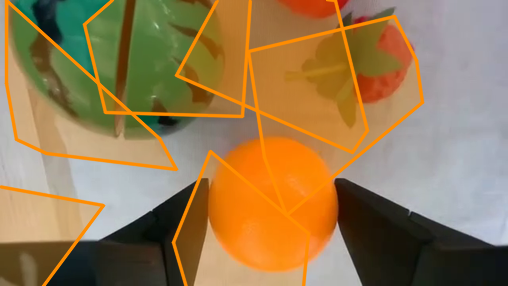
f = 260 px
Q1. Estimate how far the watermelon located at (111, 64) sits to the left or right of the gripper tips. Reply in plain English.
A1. From here, 4.5 cm to the left.

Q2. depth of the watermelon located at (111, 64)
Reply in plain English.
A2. About 6.4 cm.

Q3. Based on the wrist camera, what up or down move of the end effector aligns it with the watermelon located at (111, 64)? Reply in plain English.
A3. About 5.2 cm up.

